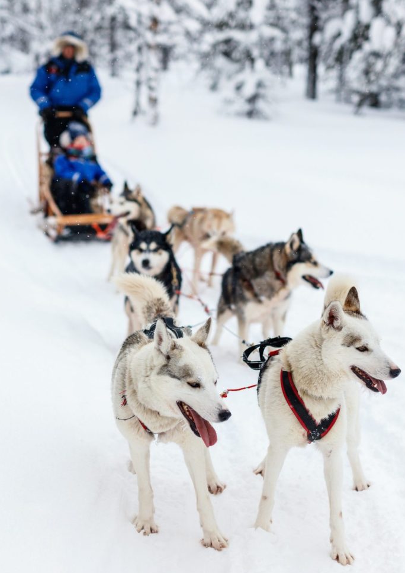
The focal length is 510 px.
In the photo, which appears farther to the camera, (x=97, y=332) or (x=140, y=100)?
(x=140, y=100)

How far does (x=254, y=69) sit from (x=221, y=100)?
1740mm

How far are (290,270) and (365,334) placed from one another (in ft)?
6.44

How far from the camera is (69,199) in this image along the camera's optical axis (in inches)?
278

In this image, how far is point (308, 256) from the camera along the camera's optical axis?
391 cm

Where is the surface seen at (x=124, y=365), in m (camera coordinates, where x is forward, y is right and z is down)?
(2.30, -0.35, 0.36)

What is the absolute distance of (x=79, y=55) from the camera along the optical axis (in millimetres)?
7080

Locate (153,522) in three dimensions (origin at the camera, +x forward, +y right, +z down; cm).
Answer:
(228, -22, 107)

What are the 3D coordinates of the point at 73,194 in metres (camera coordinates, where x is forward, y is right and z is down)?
(7.04, -1.79, -1.28)

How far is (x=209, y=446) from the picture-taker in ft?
6.10

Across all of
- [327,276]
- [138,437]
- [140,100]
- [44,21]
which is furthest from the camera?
[44,21]

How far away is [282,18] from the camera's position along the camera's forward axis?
1410 cm

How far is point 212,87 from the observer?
58.7ft

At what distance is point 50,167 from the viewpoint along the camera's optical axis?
7.23 meters

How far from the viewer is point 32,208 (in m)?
8.00

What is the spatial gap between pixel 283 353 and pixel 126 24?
50.4 feet

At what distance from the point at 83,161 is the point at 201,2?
9.33 metres

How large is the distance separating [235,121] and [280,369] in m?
13.7

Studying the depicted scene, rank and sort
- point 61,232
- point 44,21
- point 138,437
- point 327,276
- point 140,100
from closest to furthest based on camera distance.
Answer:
point 138,437 < point 327,276 < point 61,232 < point 140,100 < point 44,21

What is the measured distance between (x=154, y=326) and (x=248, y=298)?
1.71 m

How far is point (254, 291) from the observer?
13.2 feet

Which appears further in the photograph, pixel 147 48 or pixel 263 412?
pixel 147 48

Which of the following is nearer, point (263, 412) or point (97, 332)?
point (263, 412)
